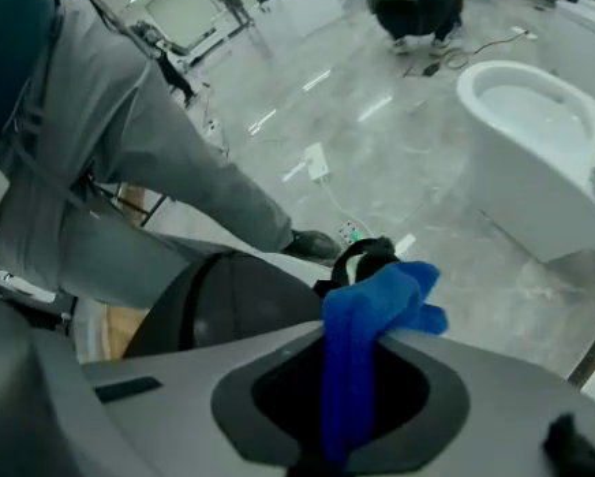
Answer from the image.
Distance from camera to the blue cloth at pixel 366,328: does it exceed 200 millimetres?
No.
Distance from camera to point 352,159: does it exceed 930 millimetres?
Yes.
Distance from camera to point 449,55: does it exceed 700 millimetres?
Yes.
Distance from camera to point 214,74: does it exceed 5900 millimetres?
No.
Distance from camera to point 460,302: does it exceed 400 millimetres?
Yes.
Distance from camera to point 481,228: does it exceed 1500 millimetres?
No.
